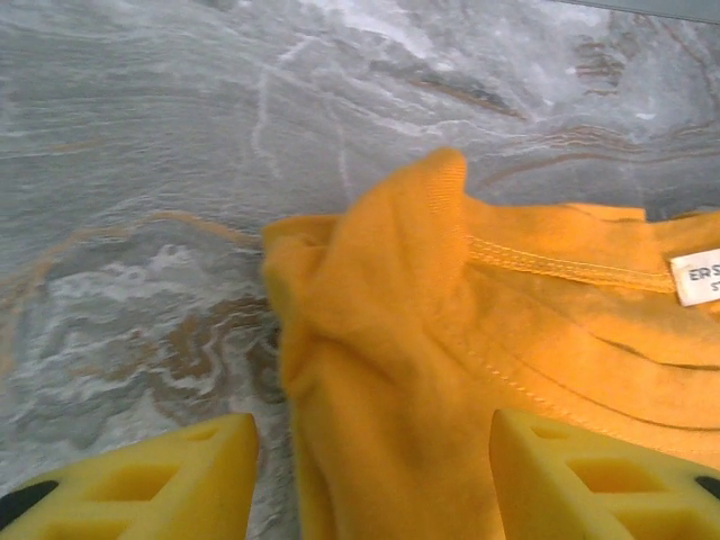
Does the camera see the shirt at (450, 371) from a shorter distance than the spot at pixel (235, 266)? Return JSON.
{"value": true}
